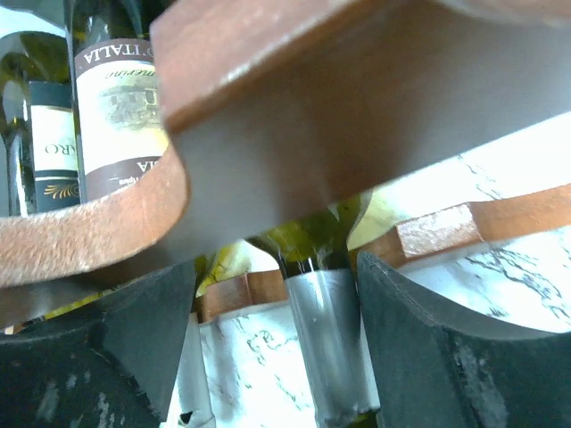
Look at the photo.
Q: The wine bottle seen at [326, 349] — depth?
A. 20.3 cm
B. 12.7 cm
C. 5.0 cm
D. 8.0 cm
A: B
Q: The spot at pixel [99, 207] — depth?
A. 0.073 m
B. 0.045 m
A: A
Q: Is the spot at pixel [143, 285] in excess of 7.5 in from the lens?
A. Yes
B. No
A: B
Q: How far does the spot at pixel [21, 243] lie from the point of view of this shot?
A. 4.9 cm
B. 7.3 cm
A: B
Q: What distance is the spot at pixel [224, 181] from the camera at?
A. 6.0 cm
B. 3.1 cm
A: A
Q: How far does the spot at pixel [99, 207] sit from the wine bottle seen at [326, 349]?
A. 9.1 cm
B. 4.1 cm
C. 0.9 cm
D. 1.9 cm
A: A
